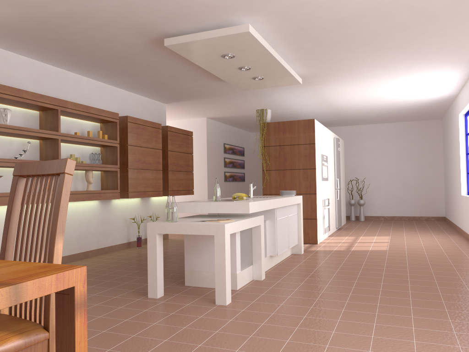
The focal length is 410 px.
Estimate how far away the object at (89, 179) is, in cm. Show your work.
Opposite edges: (88, 170), (88, 190)
Physical span ≈ 26.3 cm
Apparent span = 190 − 170 = 20 px
Distance = focal length × physical span / apparent span = 410 × 26.3 / 20 = 539.1 cm
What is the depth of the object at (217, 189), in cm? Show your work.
Opposite edges: (217, 177), (217, 201)
Physical span ≈ 23.2 cm
Apparent span = 201 − 177 = 24 px
Distance = focal length × physical span / apparent span = 410 × 23.2 / 24 = 396.3 cm
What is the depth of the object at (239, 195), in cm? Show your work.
Opposite edges: (231, 197), (248, 195)
Physical span ≈ 19.0 cm
Apparent span = √((248 − 231)² + (197 − 195)²) = 17 px
Distance = focal length × physical span / apparent span = 410 × 19.0 / 17 = 458.2 cm
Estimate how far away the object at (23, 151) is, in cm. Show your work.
Opposite edges: (30, 142), (16, 159)
Physical span ≈ 24.5 cm
Apparent span = √((30 − 16)² + (159 − 142)²) = 22 px
Distance = focal length × physical span / apparent span = 410 × 24.5 / 22 = 456.6 cm
